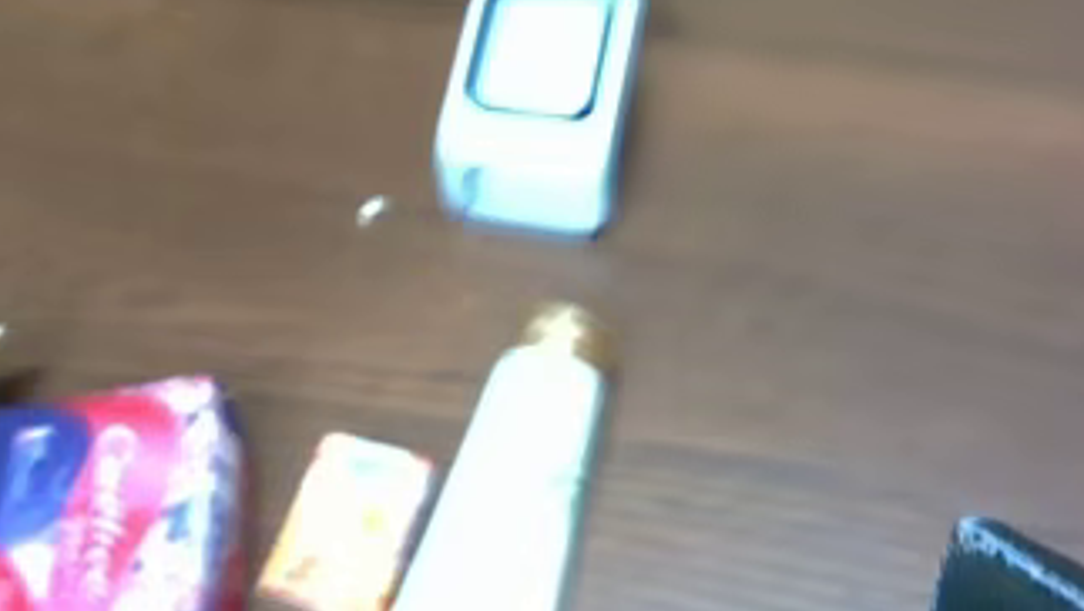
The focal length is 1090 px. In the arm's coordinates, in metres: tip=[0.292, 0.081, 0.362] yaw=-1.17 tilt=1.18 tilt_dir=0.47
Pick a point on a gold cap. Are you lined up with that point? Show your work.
Gold cap: at (562, 330)
Where the gripper would land if it went straight down: below the picture
Error right in the picture ≈ 0.018 m
Error up in the picture ≈ 0.250 m
Picture right, in the arm's axes = (cos(yaw), sin(yaw)) = (cos(-1.17), sin(-1.17)) = (0.390, -0.921)
Picture up, in the arm's axes = (-sin(yaw), cos(yaw)) = (0.921, 0.390)
Move = error right × picture right + error up × picture up = 0.018 × (0.390, -0.921) + 0.250 × (0.921, 0.390) = (0.237, 0.081) m
New position = tip + move = (0.292, 0.081) + (0.237, 0.081) = (0.529, 0.162) m
Distance to move = √(0.237² + 0.081²) = 0.250 m
Lined up (within 0.02 m)? 0.250 ≥ 0.02, so no
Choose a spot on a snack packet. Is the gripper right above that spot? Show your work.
Snack packet: at (99, 572)
Where the gripper would land if it went straight down: below the picture
Error right in the picture ≈ -0.182 m
Error up in the picture ≈ 0.144 m
Picture right, in the arm's axes = (cos(yaw), sin(yaw)) = (cos(-1.17), sin(-1.17)) = (0.390, -0.921)
Picture up, in the arm's axes = (-sin(yaw), cos(yaw)) = (0.921, 0.390)
Move = error right × picture right + error up × picture up = -0.182 × (0.390, -0.921) + 0.144 × (0.921, 0.390) = (0.062, 0.224) m
New position = tip + move = (0.292, 0.081) + (0.062, 0.224) = (0.354, 0.305) m
Distance to move = √(0.062² + 0.224²) = 0.232 m
Lined up (within 0.02 m)? 0.232 ≥ 0.02, so no
